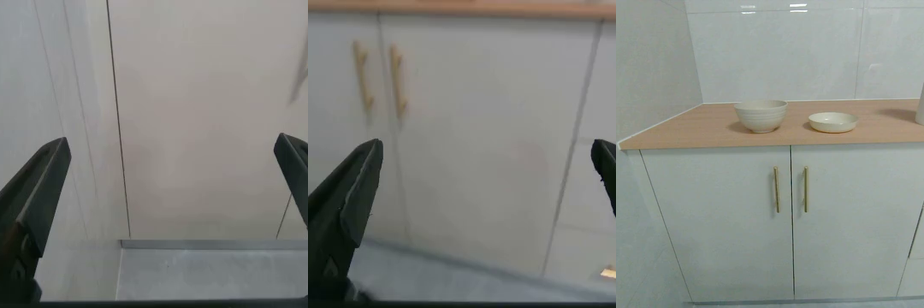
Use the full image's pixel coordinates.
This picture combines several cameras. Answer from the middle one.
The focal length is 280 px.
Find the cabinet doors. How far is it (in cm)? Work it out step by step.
Pixel: (478, 128)
Edge pixels: (399, 142), (568, 148)
Size in pixels = √((568 − 399)² + (148 − 142)²) = 169 px
Actual size ≈ 40.9 cm
Depth = focal length × actual size ÷ size in pixels = 280 × 40.9 ÷ 169 = 67.8 cm
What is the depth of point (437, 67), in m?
0.58
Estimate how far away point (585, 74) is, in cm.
52.2
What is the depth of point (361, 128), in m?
0.72
